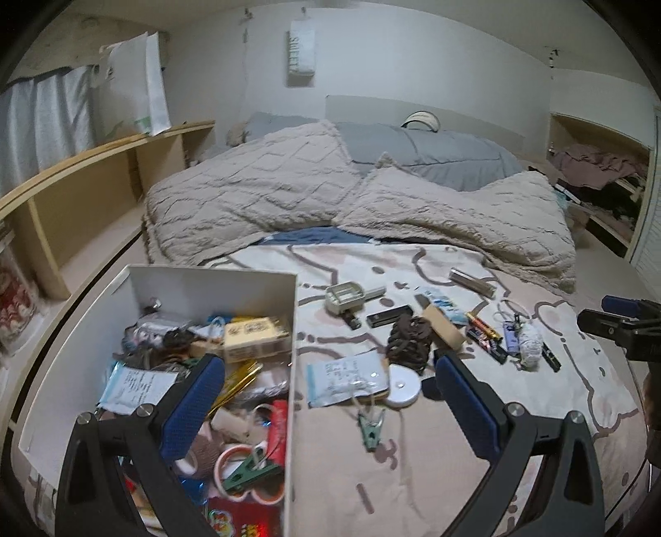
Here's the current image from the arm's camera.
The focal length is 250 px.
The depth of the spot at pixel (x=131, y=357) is 22.8 cm.
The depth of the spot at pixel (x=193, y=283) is 31.0 cm.
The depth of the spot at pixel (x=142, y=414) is 5.9 cm.
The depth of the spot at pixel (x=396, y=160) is 82.7 cm.
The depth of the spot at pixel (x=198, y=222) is 48.9 cm.
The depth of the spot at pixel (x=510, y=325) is 35.8 cm.
